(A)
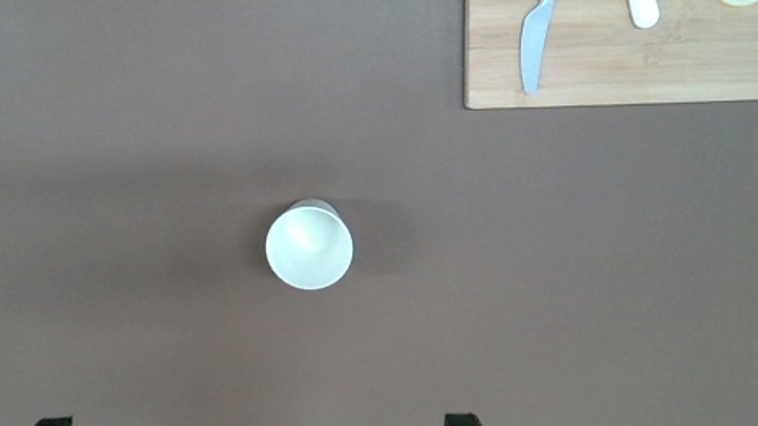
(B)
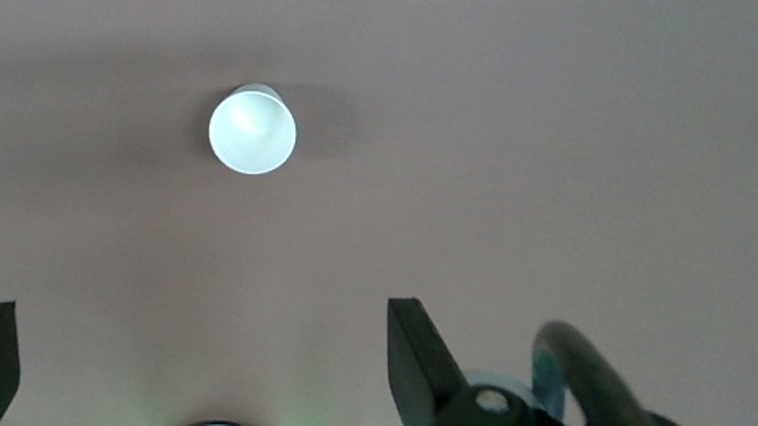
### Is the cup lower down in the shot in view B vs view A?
No

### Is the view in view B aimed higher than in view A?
No

